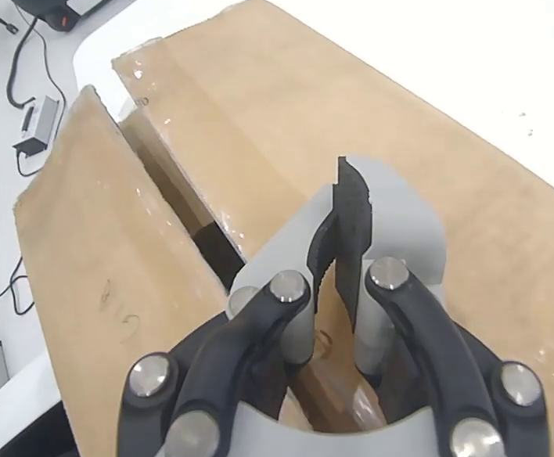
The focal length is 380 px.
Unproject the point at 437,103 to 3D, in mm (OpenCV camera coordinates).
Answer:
(156, -124, 350)

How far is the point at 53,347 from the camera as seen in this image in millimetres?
228

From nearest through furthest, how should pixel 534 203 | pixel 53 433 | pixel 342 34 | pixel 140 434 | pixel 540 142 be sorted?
1. pixel 140 434
2. pixel 534 203
3. pixel 540 142
4. pixel 342 34
5. pixel 53 433

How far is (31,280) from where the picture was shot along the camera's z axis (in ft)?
0.84

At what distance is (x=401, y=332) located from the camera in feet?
0.25

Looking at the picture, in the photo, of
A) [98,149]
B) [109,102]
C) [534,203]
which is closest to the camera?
[534,203]

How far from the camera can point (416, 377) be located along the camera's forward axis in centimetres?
7.2

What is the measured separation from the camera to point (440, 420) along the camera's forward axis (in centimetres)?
6.1

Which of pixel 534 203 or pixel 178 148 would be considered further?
pixel 178 148

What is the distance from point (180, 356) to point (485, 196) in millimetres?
130

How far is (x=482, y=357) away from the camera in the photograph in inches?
2.85

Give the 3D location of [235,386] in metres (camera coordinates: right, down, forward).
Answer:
(-0.008, 0.028, 0.072)

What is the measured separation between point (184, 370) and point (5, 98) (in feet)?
7.94

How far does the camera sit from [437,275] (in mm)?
91

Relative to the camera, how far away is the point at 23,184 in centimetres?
166.4

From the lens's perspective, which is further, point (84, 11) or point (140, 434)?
point (84, 11)

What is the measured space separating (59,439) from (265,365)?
2.974ft

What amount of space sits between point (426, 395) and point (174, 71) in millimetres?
231

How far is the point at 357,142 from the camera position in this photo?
17.7 cm

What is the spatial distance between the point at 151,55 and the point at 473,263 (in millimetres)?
233

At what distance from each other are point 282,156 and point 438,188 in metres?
0.07

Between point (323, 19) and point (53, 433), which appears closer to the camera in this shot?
point (323, 19)

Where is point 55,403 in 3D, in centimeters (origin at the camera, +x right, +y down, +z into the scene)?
(-40.3, 31.8, 77.4)
